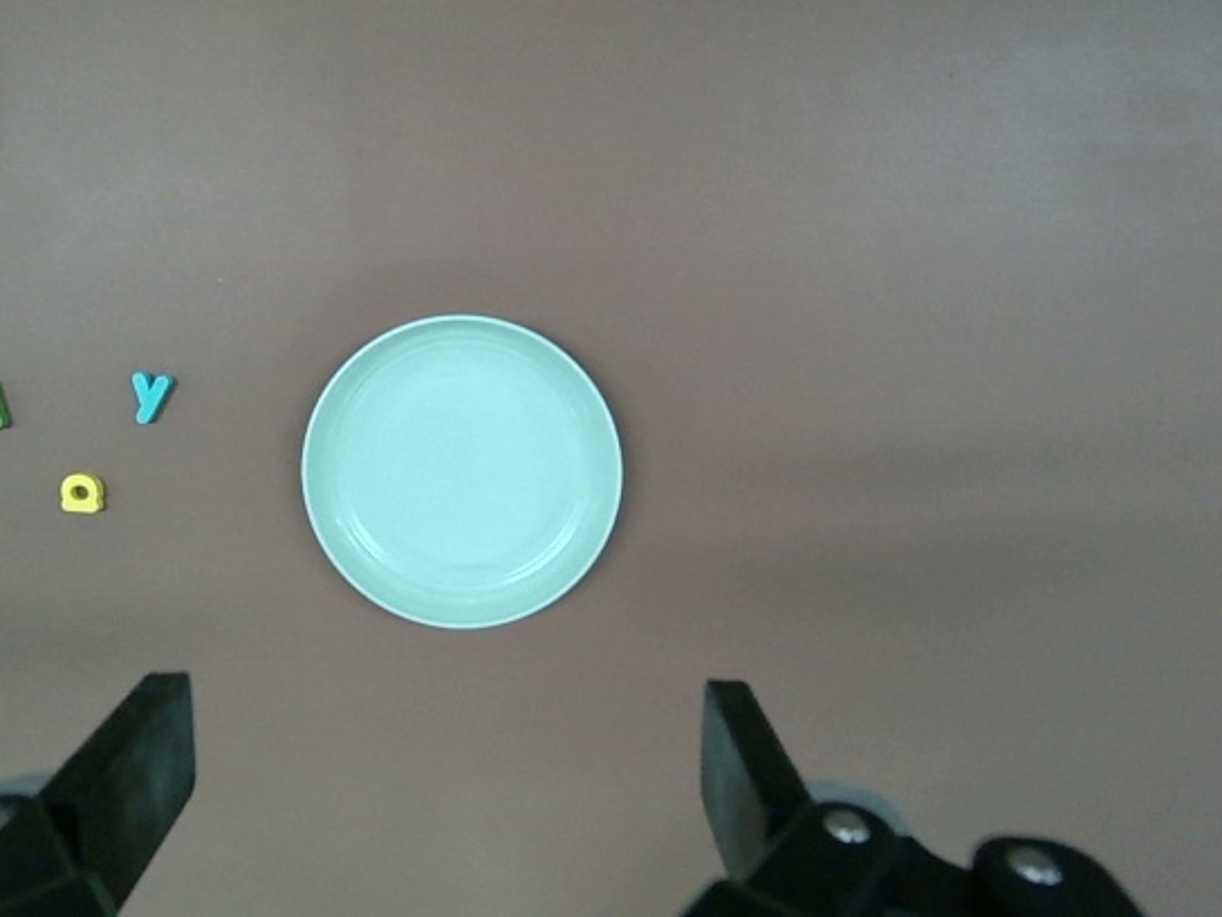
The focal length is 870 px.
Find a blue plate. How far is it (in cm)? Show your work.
Position in the image: (458, 451)
Edge pixels: (303, 471), (622, 471)
Apparent size = 622 − 303 = 319 px
Real size ≈ 19.8 cm
Distance from the camera = focal length × real size / apparent size = 870 × 19.8 / 319 = 54.0 cm
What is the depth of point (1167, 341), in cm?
54.7
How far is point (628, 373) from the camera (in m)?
0.55
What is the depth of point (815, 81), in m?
0.53
